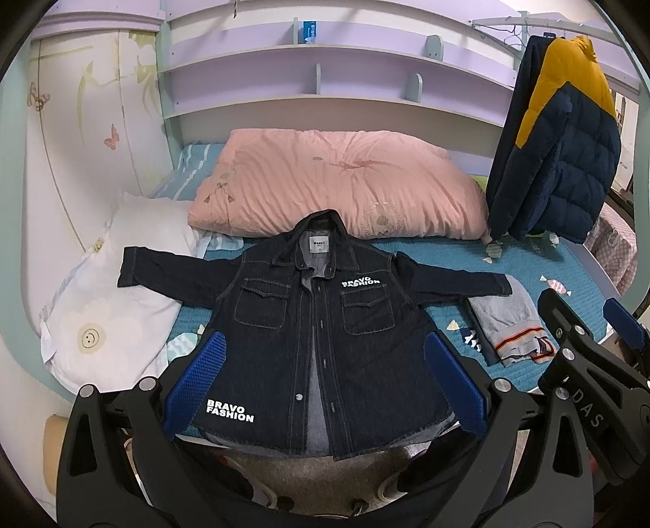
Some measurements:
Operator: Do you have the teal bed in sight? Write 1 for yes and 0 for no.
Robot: 1
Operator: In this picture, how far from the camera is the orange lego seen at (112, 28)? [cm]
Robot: No orange lego in view
